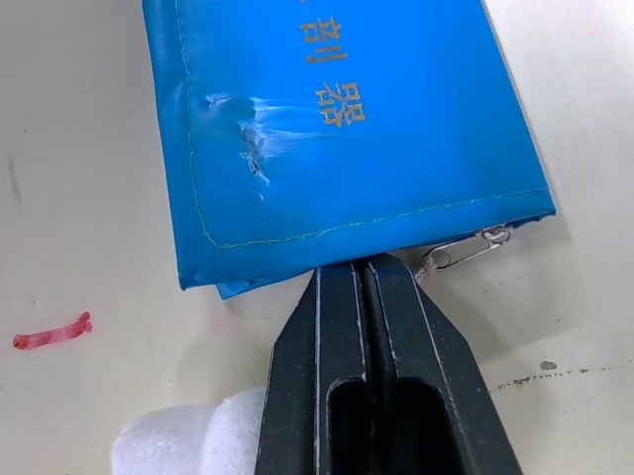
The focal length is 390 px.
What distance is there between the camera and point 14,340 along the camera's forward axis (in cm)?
10.8

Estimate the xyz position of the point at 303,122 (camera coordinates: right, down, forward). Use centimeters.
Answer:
(-0.3, -2.6, 9.2)

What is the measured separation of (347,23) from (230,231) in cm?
6.2

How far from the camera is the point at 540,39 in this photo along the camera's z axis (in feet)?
0.391

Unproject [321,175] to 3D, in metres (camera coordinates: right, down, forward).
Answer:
(0.001, -0.013, 0.088)

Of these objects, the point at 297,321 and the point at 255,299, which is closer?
the point at 297,321

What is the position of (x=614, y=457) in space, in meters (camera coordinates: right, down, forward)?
(0.075, 0.057, 0.097)

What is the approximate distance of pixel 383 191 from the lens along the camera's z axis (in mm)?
88

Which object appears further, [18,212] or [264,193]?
[18,212]

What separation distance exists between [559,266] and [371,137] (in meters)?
0.064

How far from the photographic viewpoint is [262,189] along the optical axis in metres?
0.087

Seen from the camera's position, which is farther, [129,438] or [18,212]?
[18,212]

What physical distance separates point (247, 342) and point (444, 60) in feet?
0.296

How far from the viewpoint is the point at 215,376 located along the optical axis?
10.6 centimetres

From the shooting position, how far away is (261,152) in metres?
0.090

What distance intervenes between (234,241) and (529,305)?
3.16 inches

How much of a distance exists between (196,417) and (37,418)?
0.061m

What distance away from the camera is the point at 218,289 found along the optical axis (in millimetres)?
103

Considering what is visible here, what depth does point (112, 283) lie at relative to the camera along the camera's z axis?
0.110m

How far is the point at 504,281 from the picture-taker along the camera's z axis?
0.106 meters

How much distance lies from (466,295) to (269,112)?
0.069 meters
